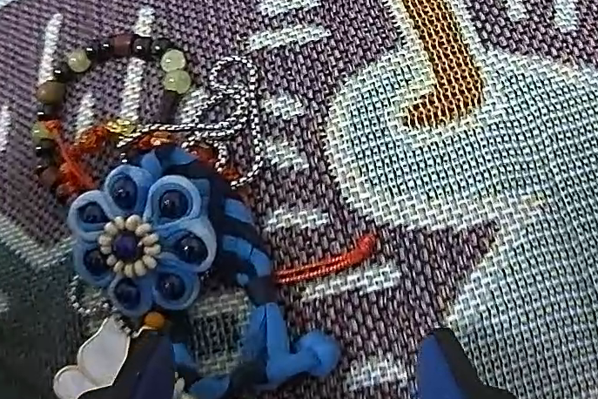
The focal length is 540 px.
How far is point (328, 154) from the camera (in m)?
0.148
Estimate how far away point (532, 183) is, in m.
0.131
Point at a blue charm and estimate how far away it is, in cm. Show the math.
Pixel: (164, 224)
Endpoints: (108, 172), (276, 386)
Size in pixels = √((276 − 108)² + (386 − 172)²) = 272 px
Actual size ≈ 6.8 cm
Depth = focal length × actual size ÷ size in pixels = 540 × 6.8 ÷ 272 = 13.5 cm
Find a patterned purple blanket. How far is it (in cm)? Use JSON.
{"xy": [522, 75], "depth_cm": 13.9}
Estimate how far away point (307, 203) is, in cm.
14.6
